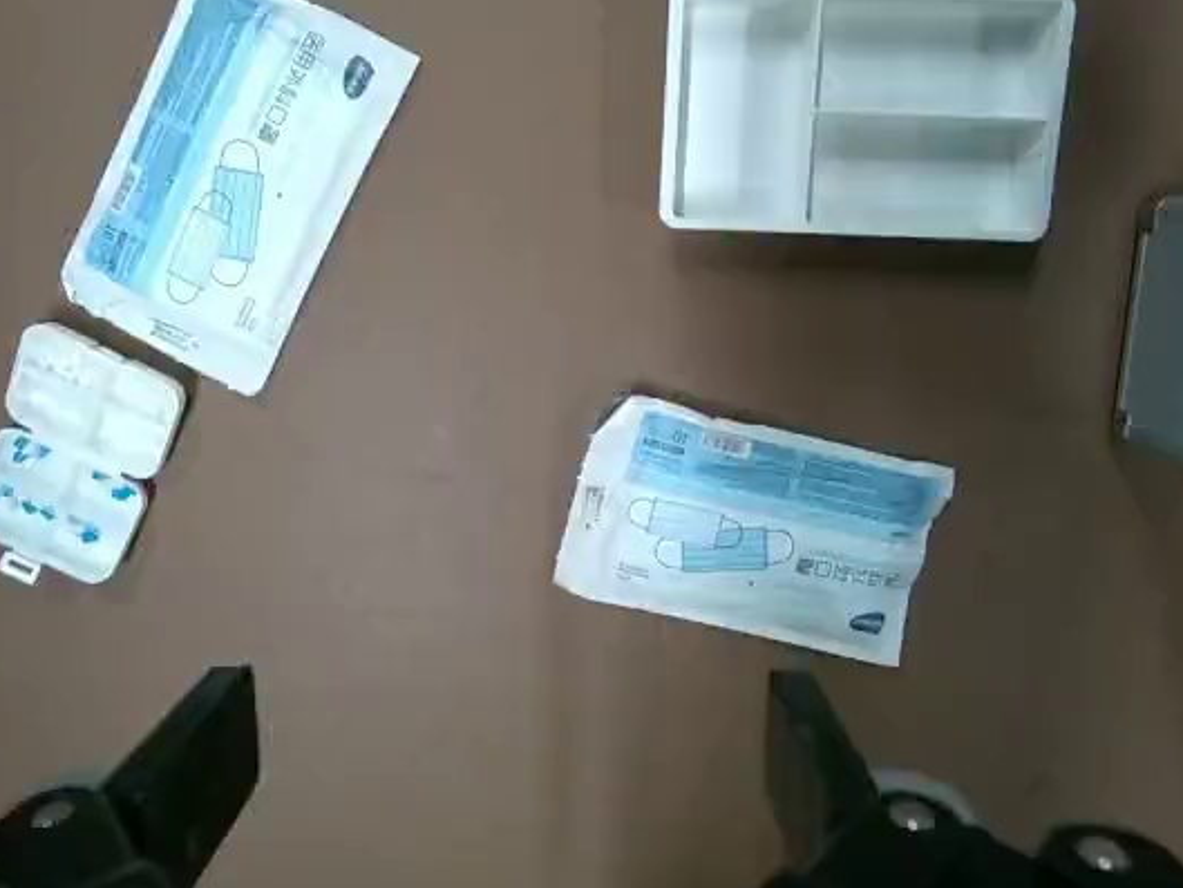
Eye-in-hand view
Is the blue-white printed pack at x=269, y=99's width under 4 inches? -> No
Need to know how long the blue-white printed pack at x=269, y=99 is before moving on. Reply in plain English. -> The maximum extent of the blue-white printed pack at x=269, y=99 is roughly 9.4 inches.
